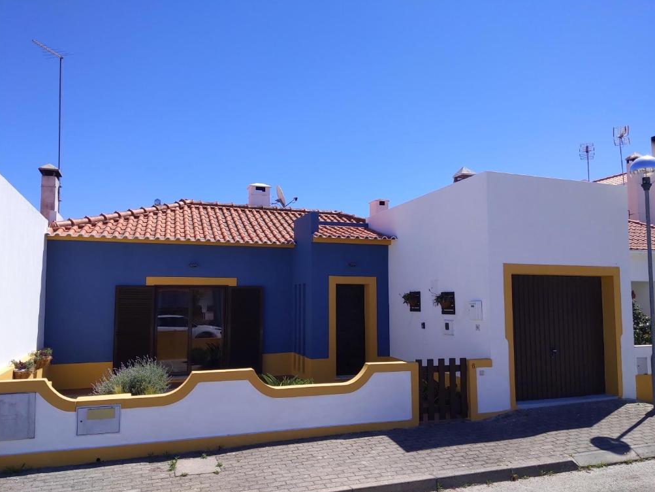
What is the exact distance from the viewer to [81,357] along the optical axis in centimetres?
1064

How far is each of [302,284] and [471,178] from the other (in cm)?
483

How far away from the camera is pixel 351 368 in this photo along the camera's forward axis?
486 inches

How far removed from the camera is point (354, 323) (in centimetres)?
1247

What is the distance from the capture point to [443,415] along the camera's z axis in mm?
8211

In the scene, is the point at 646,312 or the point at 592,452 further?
the point at 646,312

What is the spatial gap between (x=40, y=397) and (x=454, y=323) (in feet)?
23.4

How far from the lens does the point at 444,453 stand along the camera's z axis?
6685mm

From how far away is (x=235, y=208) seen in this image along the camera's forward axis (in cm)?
1510

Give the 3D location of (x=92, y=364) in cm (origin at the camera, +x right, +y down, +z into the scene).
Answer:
(-519, 262, 1069)

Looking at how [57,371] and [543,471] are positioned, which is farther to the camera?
[57,371]

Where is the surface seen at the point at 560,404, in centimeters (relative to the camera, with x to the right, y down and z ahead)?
(438, 298, 906)

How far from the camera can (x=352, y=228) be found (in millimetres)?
13317

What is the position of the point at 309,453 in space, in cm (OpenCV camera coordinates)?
(-25, 286, 666)

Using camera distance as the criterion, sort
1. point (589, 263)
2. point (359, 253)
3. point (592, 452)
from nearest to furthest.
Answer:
1. point (592, 452)
2. point (589, 263)
3. point (359, 253)

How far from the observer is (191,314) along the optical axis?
11.7m

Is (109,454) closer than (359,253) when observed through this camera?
Yes

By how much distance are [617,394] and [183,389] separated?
332 inches

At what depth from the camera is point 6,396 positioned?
614 cm

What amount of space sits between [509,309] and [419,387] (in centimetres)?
231

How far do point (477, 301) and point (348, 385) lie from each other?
2.99m

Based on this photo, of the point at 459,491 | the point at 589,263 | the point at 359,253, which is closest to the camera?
the point at 459,491

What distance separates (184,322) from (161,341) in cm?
67
